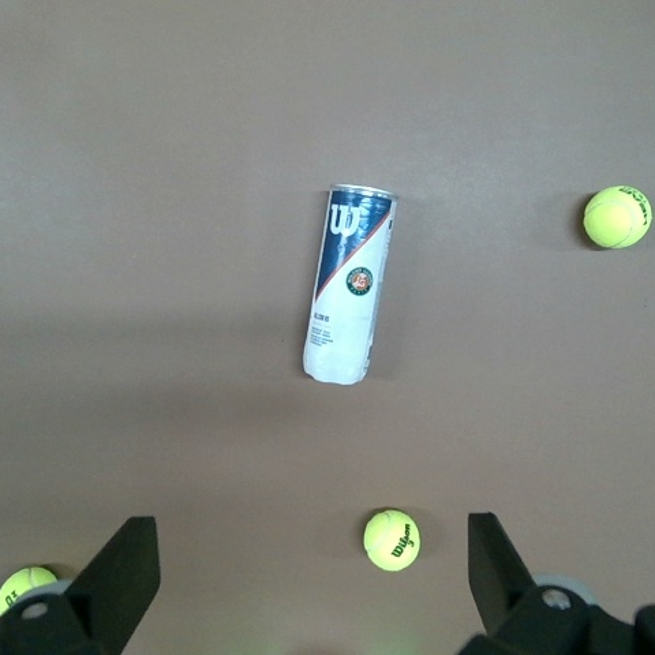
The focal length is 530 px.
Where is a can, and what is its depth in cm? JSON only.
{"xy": [359, 224], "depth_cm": 54.4}
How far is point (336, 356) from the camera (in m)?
0.568
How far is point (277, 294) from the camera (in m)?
0.624
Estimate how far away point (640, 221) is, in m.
0.562
